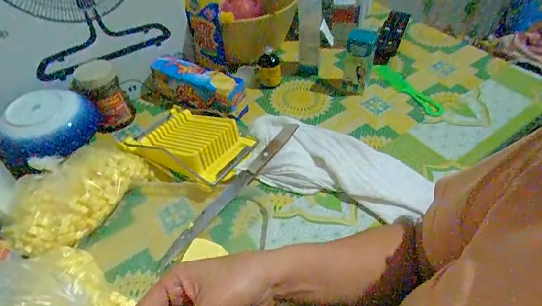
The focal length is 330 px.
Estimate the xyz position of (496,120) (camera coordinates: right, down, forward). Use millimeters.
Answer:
(389, -55, 550)

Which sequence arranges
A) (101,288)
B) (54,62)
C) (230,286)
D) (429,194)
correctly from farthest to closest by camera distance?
1. (54,62)
2. (429,194)
3. (101,288)
4. (230,286)

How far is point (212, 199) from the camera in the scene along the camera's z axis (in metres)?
0.46

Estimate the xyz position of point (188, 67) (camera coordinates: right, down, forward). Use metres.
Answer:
(-0.144, -0.150, 0.592)

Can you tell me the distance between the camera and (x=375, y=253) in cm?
36.2

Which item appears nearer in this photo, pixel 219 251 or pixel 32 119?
pixel 219 251

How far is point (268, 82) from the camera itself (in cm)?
65.5

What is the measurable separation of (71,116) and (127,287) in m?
0.27

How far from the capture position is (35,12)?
49.2 cm

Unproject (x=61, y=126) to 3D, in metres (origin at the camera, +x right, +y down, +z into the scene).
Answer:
(-0.308, -0.039, 0.506)

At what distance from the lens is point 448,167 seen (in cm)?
48.5

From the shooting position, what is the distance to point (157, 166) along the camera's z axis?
515 millimetres

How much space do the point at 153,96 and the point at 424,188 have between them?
19.70 inches

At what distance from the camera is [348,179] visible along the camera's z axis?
462 mm

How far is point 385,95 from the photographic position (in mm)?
610

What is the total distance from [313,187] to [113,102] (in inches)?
14.05

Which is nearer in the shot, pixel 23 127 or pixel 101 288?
pixel 101 288

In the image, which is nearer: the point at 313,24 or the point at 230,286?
the point at 230,286

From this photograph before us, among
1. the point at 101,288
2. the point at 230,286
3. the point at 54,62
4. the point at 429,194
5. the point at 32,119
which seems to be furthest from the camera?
the point at 54,62

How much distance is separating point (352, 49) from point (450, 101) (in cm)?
22.4

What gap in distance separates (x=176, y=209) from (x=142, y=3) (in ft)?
1.18

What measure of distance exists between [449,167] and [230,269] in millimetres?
373

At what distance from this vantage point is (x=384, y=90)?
61.9 cm
